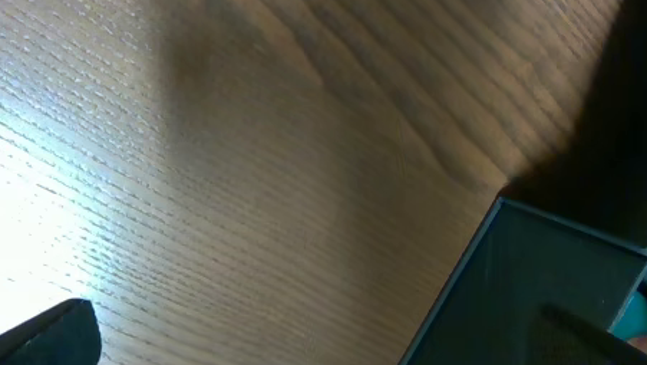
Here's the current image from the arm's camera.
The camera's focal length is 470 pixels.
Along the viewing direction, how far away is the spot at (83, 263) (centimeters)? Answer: 18.5 cm.
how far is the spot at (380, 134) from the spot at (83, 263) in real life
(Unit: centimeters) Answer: 13.8 cm.
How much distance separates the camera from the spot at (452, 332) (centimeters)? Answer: 23.7 cm.
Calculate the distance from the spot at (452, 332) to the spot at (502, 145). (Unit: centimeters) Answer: 9.8 cm.
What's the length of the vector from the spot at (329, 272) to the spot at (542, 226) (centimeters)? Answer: 10.2 cm.
